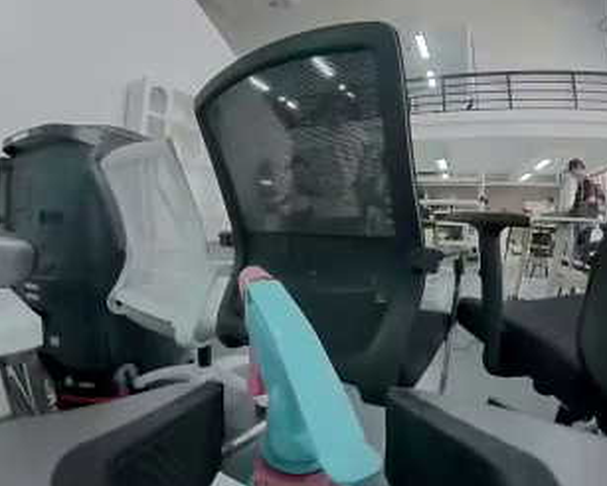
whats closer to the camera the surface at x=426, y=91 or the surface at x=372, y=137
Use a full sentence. Between the surface at x=426, y=91 and the surface at x=372, y=137, the lens is nearest to the surface at x=372, y=137.
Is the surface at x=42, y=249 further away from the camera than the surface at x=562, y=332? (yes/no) yes
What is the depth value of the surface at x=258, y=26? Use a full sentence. Along the camera's viewing axis, the surface at x=258, y=26 is 5.63 metres out.
